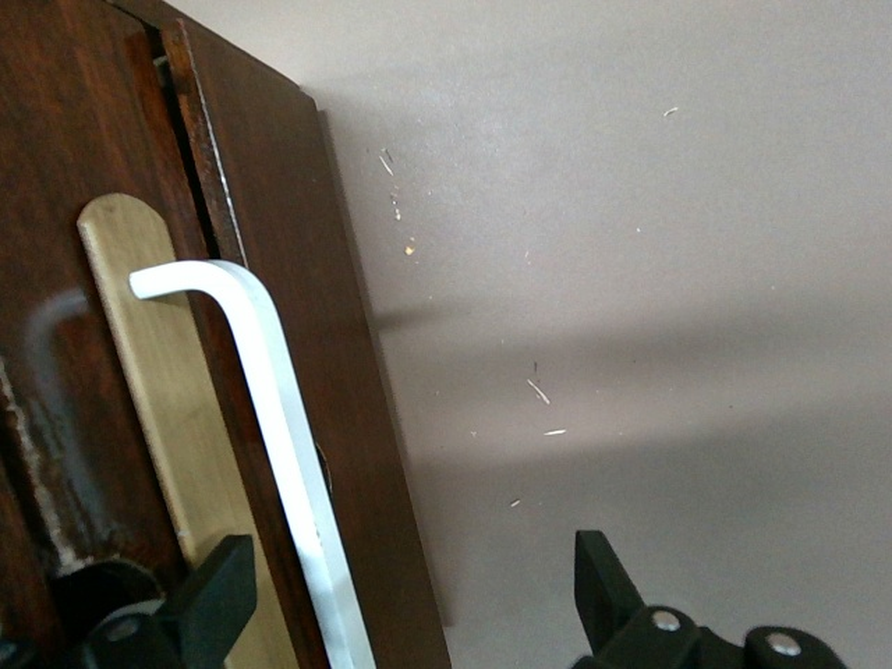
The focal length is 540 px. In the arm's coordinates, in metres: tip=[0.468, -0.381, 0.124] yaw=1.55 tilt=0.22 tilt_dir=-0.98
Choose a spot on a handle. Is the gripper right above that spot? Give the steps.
Handle: pixel (240, 293)
Spot straight below the gripper: (475, 403)
Error right in the image ≈ -0.036 m
Error up in the image ≈ 0.079 m
Image right, in the arm's axes = (cos(yaw), sin(yaw)) = (cos(1.55), sin(1.55)) = (0.021, 1.000)
Image up, in the arm's axes = (-sin(yaw), cos(yaw)) = (-1.000, 0.021)
Move = error right * image right + error up * image up = -0.036 * (0.021, 1.000) + 0.079 * (-1.000, 0.021) = (-0.080, -0.034) m
Target = tip + move = (0.468, -0.381) + (-0.080, -0.034) = (0.388, -0.415) m
Length of the move = sqrt((-0.080)^2 + (-0.034)^2) = 0.087 m
Lined up (within 0.02 m)? 0.087 >= 0.02, so no
